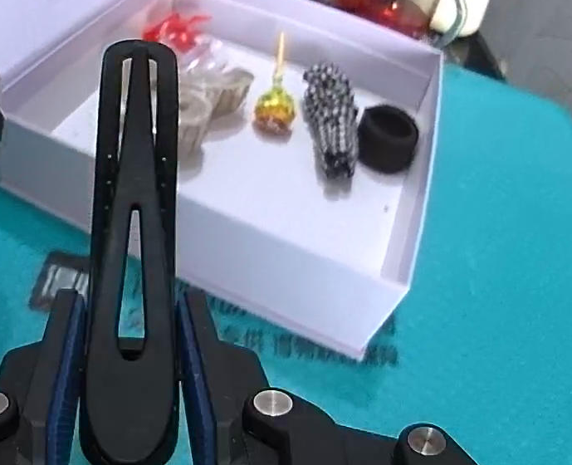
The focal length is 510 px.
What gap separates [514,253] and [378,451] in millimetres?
277

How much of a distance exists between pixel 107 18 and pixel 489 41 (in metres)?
0.719

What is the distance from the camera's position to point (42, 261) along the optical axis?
0.236m

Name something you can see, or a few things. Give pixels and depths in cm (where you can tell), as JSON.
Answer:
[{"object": "black hair clip", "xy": [132, 202], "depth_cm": 12.1}, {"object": "box", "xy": [408, 233]}]

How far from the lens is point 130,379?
0.095 metres

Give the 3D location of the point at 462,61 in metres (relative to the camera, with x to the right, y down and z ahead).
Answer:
(0.196, -0.169, 0.501)

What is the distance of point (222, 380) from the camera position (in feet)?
0.297

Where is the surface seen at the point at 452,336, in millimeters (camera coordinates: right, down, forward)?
(95, 58, 271)

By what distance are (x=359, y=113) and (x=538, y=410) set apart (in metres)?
0.238

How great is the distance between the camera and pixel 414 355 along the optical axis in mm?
258

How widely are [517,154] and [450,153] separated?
0.068 meters

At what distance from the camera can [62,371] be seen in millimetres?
85

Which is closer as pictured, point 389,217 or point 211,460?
point 211,460

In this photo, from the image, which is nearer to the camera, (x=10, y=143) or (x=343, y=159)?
(x=10, y=143)

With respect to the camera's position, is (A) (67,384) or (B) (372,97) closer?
(A) (67,384)

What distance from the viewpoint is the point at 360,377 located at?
24.3 centimetres

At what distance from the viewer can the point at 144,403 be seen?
0.305 ft

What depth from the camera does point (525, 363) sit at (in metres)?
0.269
